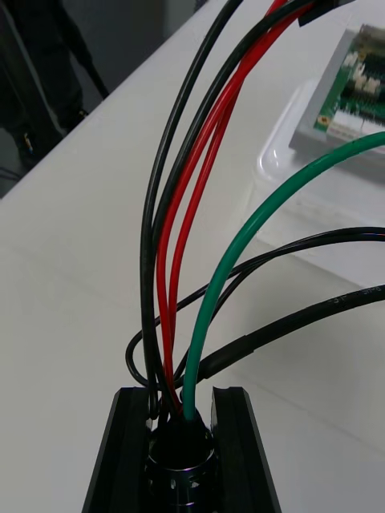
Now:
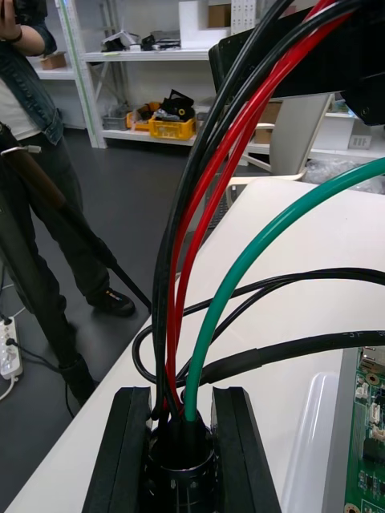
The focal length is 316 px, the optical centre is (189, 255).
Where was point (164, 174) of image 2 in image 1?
out of view
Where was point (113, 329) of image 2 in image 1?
hidden
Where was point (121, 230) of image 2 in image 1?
[94, 51]
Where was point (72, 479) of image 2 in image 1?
[63, 184]
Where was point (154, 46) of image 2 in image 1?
out of view
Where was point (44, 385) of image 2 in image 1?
hidden
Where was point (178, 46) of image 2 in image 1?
out of view
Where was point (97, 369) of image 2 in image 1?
hidden
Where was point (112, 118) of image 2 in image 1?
out of view
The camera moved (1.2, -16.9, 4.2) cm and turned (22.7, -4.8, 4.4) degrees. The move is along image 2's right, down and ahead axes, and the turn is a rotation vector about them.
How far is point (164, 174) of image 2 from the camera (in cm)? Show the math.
Match in image 1: out of view, so can't triangulate
Depth by eye ≈ 255.7 cm
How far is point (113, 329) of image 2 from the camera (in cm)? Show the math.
Match in image 1: hidden, so can't triangulate
Depth by eye ≈ 130.6 cm
